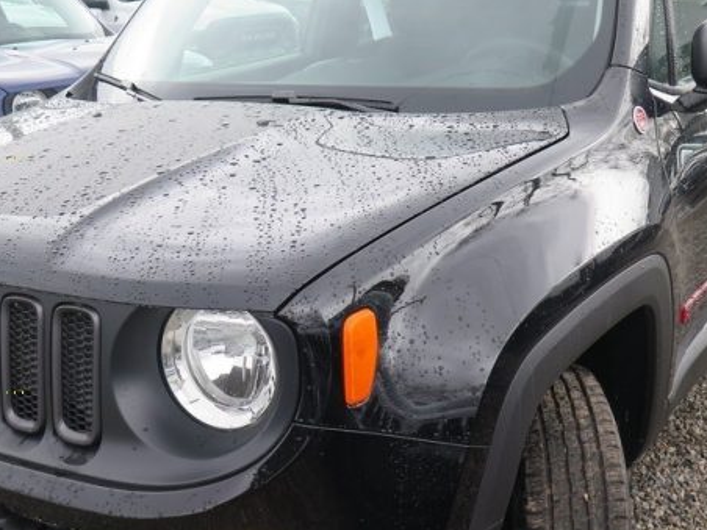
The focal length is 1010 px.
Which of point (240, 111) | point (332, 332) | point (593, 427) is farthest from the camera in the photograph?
point (240, 111)

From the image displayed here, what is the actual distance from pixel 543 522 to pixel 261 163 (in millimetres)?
904

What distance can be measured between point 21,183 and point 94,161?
0.17 m

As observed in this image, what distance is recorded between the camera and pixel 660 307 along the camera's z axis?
7.36 feet

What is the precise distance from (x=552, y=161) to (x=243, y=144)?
26.1 inches

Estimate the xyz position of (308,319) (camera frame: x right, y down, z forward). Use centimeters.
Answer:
(-7, 9, 159)

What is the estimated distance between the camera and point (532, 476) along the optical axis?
1.88 m

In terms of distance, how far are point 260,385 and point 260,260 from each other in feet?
0.68

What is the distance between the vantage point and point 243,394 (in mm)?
1657

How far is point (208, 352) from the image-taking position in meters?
1.67

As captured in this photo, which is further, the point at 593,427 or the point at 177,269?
the point at 593,427

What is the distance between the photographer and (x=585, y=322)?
75.0 inches

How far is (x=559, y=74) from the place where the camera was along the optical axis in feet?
7.99

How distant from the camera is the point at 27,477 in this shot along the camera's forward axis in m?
1.69

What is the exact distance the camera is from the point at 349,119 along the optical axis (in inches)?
93.4

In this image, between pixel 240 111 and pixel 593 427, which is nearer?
pixel 593 427

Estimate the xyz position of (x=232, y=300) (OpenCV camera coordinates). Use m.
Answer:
(-0.19, 0.06, 1.61)

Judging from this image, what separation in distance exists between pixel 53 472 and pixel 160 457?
199 millimetres

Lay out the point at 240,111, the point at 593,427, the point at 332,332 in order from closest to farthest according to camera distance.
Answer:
the point at 332,332 < the point at 593,427 < the point at 240,111

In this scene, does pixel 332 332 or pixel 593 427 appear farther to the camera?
pixel 593 427

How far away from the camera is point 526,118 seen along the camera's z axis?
2295 millimetres

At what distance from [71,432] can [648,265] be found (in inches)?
48.9

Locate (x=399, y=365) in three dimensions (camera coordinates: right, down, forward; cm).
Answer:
(7, 16, 162)
